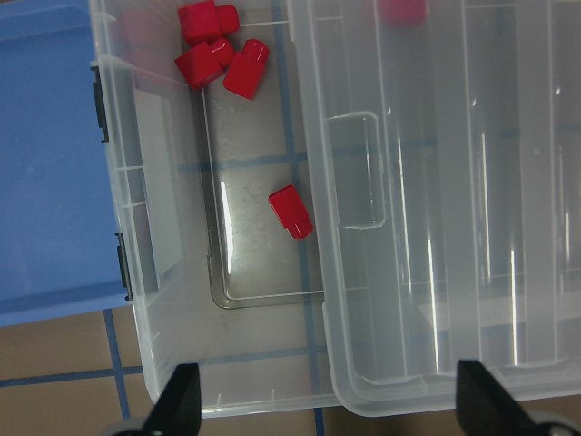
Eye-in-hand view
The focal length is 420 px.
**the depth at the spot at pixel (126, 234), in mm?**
305 millimetres

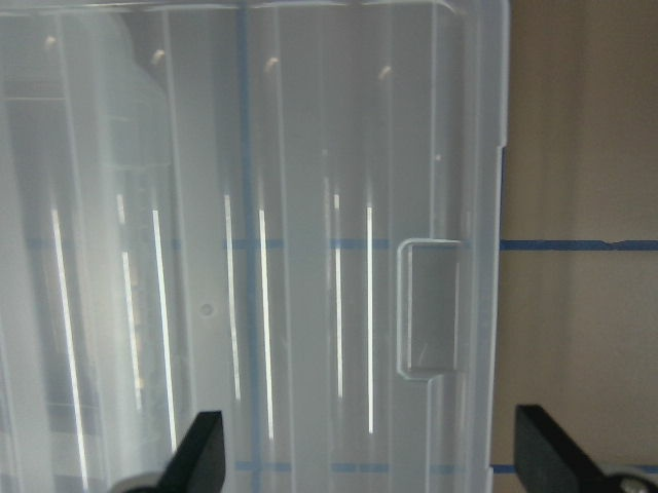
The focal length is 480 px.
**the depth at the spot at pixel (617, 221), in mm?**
455 millimetres

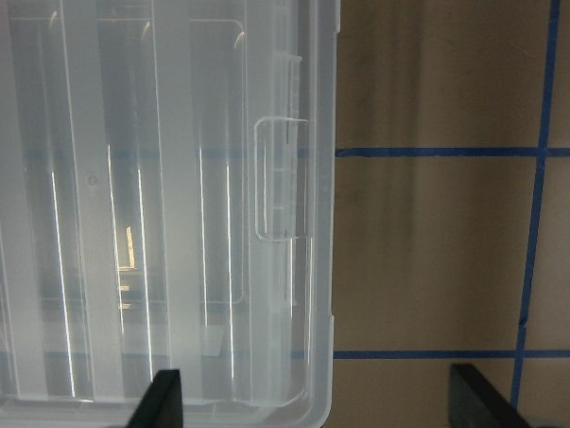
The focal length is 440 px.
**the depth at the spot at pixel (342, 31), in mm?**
457 millimetres

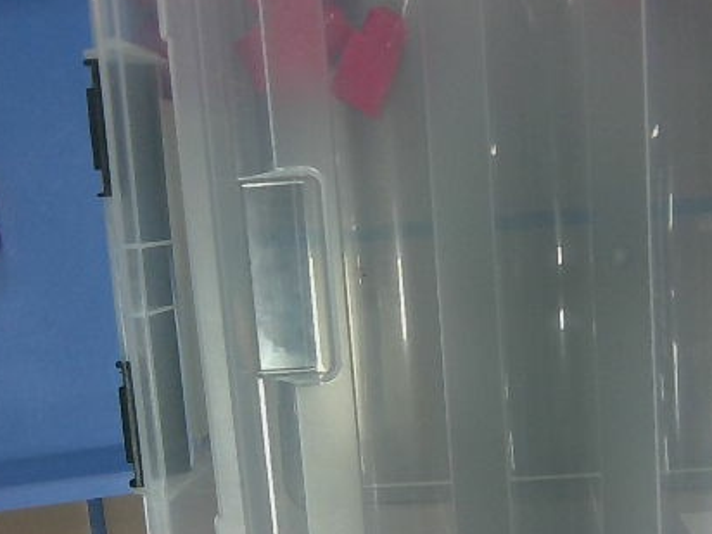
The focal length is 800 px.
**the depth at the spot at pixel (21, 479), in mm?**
496 millimetres

